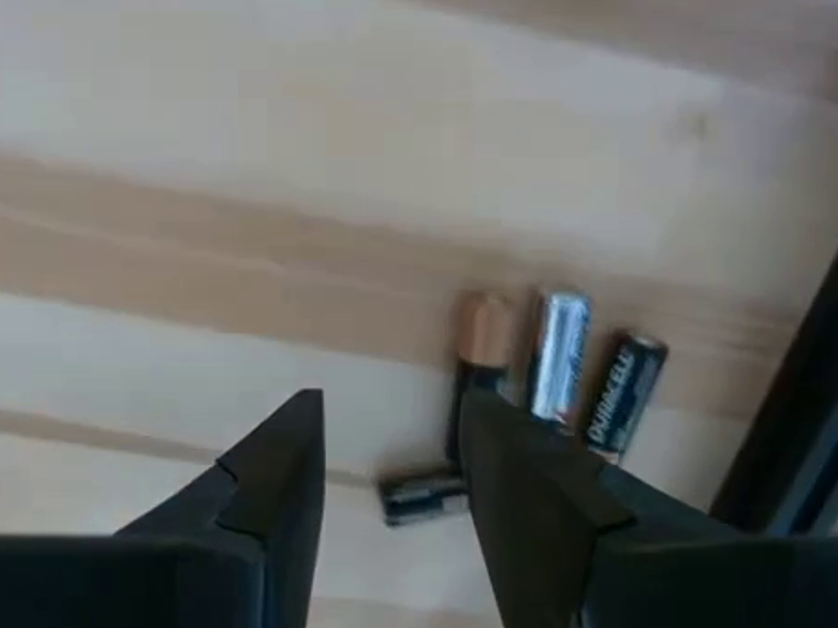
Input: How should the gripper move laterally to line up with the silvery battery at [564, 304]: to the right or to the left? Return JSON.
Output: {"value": "right"}
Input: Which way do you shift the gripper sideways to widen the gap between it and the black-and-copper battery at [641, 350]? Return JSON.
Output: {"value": "left"}
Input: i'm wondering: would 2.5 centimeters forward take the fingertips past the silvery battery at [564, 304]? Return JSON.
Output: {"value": false}
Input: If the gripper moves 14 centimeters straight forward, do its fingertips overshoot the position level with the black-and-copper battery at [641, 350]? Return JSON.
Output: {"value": true}
